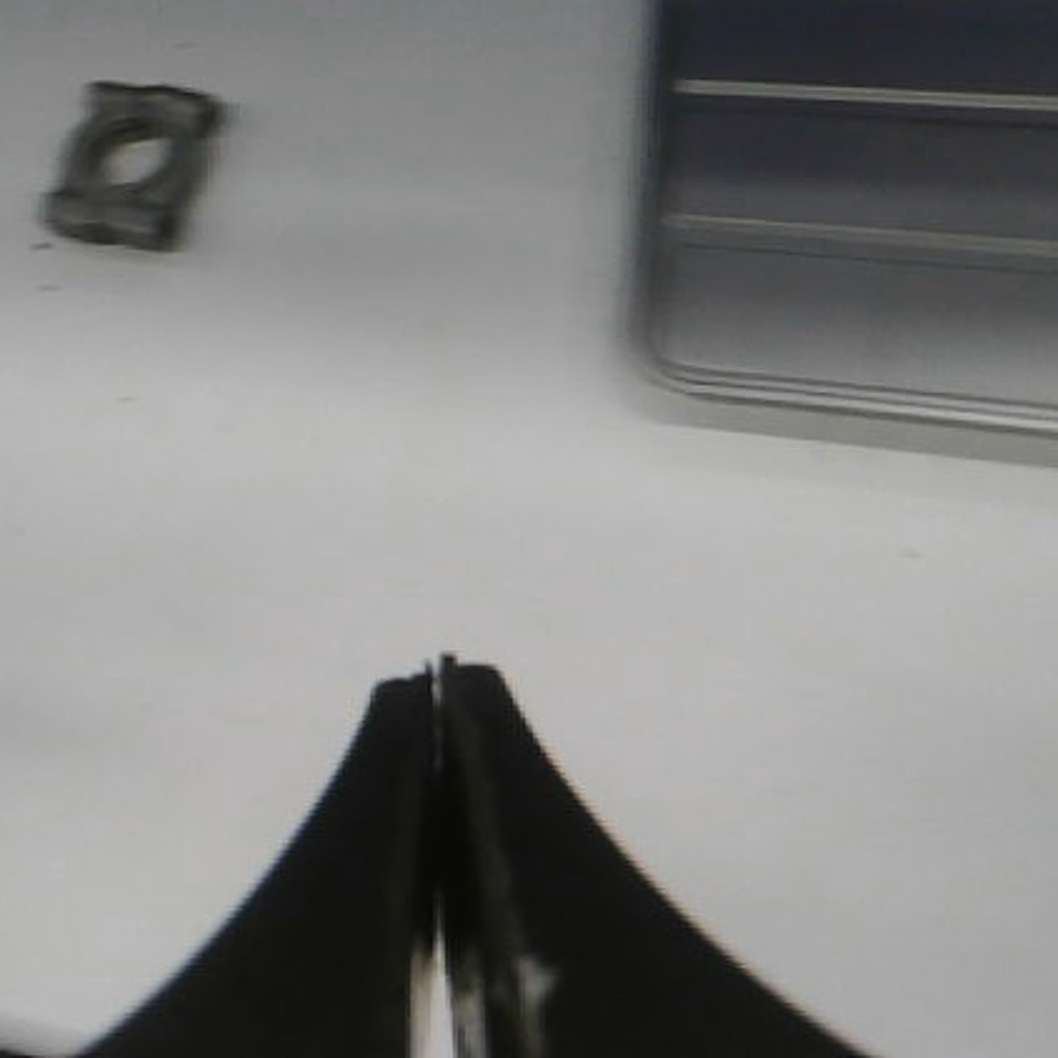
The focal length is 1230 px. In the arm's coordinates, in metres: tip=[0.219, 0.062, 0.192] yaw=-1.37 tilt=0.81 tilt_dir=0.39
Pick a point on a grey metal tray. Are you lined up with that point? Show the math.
Grey metal tray: pixel (939, 156)
Going straight down, the gripper lands at: (612, 899)
Gap right in the image ≈ 0.103 m
Gap up in the image ≈ 0.184 m
Image right, in the arm's axes = (cos(yaw), sin(yaw)) = (cos(-1.37), sin(-1.37)) = (0.199, -0.980)
Image up, in the arm's axes = (-sin(yaw), cos(yaw)) = (0.980, 0.199)
Move = gap right · image right + gap up · image up = 0.103 · (0.199, -0.980) + 0.184 · (0.980, 0.199) = (0.201, -0.064) m
Goal = tip + move = (0.219, 0.062) + (0.201, -0.064) = (0.420, -0.002) m
Distance to move = √(0.201² + (-0.064)²) = 0.211 m
Lined up (within 0.02 m)? 0.211 ≥ 0.02, so no
